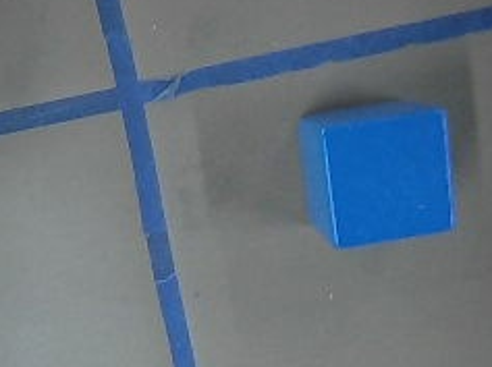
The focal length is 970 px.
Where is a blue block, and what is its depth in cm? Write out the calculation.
Position in the image: (376, 162)
Opposite edges: (307, 183), (449, 163)
Span in pixels = √((449 − 307)² + (183 − 163)²) = 143 px
Actual span ≈ 5.6 cm
Distance from the camera = focal length × actual span ÷ span in pixels = 970 × 5.6 ÷ 143 = 38.0 cm
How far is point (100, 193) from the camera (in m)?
0.423
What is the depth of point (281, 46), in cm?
40.8
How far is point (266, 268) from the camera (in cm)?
43.0
